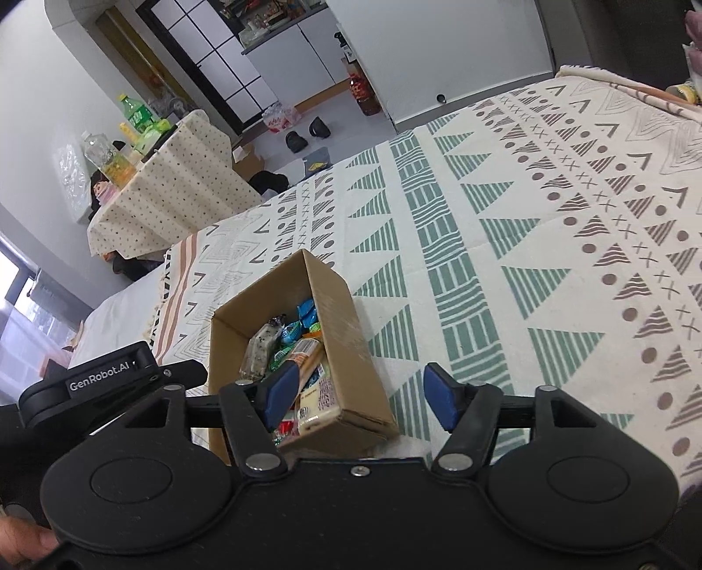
1. Where along the depth axis is the spot at pixel (259, 152), counting from the camera? Use inches. Reply in plain English.
Somewhere near 92.1 inches.
2. Depth of the spot at pixel (460, 154) from the viewer? Use inches. Reply in plain English.
Maybe 19.2 inches.
3. Is the spot at pixel (240, 377) more remote from the camera than the spot at pixel (381, 282)? True or false?
false
